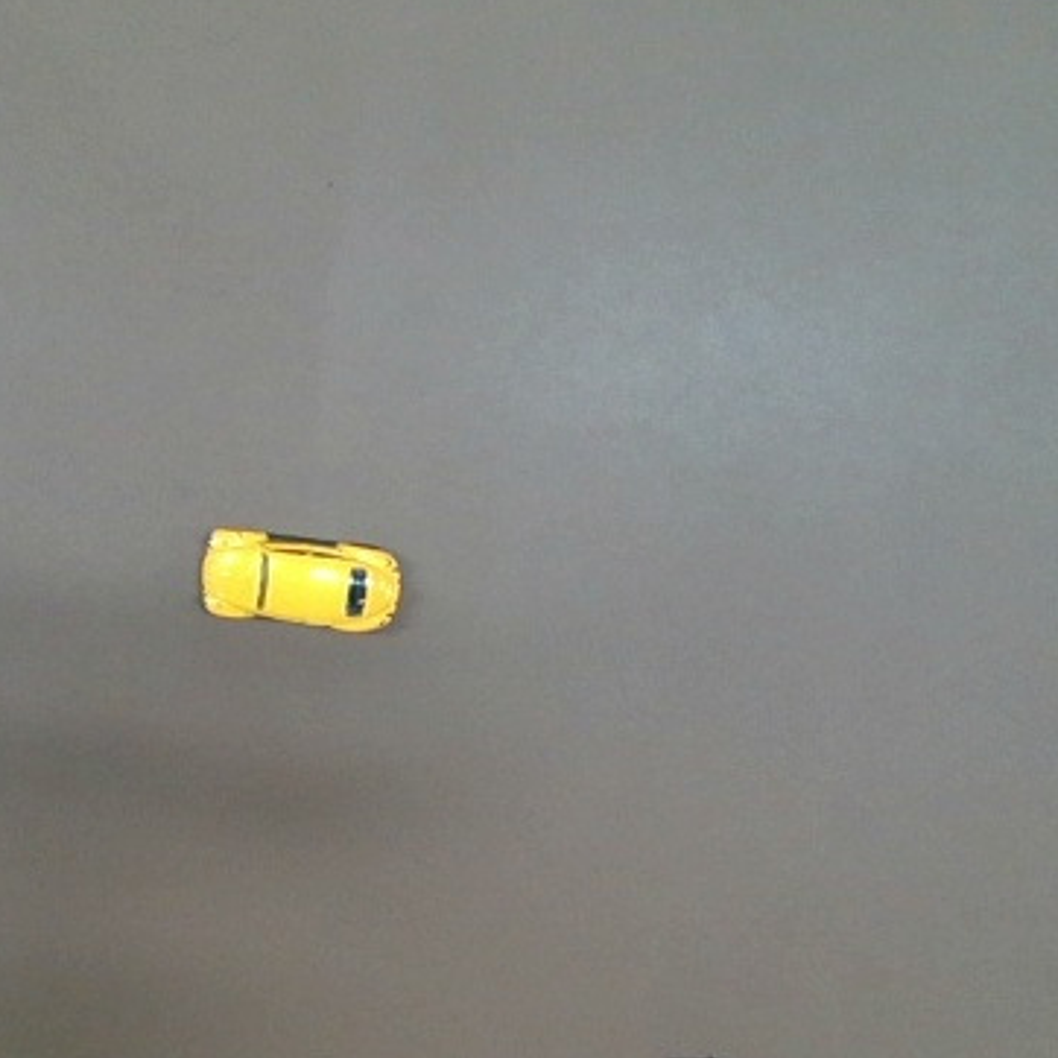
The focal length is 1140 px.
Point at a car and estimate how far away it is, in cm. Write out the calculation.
Pixel: (302, 583)
Opposite edges: (199, 569), (402, 594)
Apparent span = sqrt((402 - 199)^2 + (594 - 569)^2) = 205 px
Actual span: about 10.6 cm
Depth = focal length * actual span / apparent span = 1140 * 10.6 / 205 = 58.9 cm
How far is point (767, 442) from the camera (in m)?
0.594
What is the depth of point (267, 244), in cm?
59.8
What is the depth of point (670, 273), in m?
0.583
